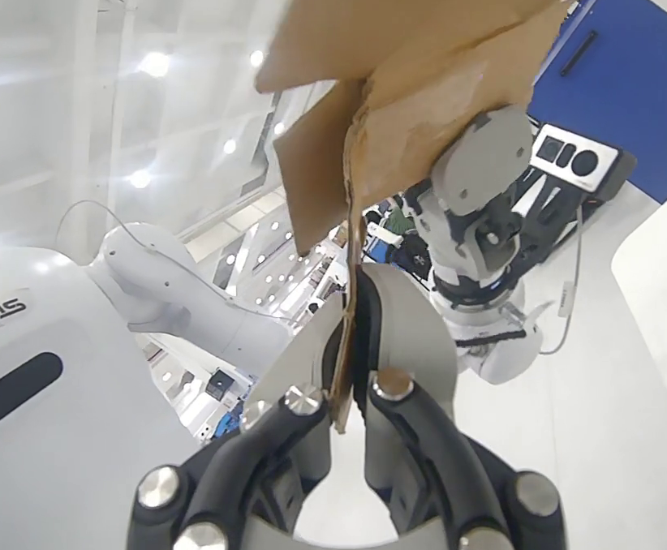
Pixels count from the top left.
Measured from the camera, the closer of point (658,401) and point (51,375) is point (51,375).
Measured from the camera, point (291,413) is 82 millimeters away.
Point (108,36) lies at roughly 4207 millimeters from the camera.
The camera sees point (247,143) at a depth of 6287 millimeters.
From the camera's viewpoint, the closer of point (633,122) and point (395,293) is point (395,293).
The real-world distance between point (395,293) and point (247,143) is approximately 6665 millimeters.
Point (51,375) and point (108,36) sit about 5251 millimeters from each other.
